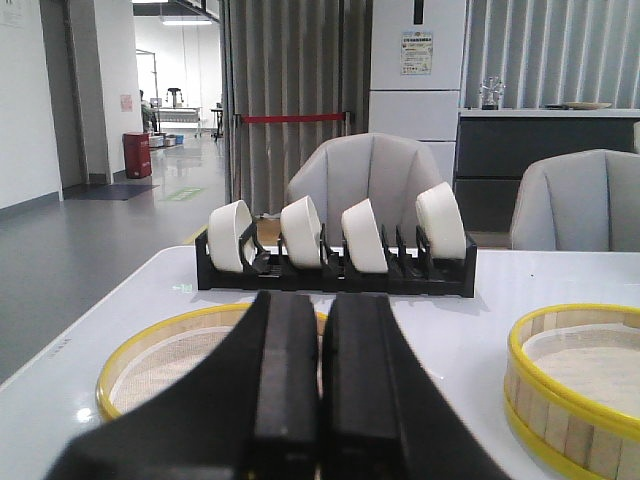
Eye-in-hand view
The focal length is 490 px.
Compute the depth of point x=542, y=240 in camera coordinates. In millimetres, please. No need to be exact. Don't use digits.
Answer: one thousand eleven millimetres
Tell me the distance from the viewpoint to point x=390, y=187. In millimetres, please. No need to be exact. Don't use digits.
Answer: one thousand five hundred fifty-nine millimetres
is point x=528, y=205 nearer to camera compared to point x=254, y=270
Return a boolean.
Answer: false
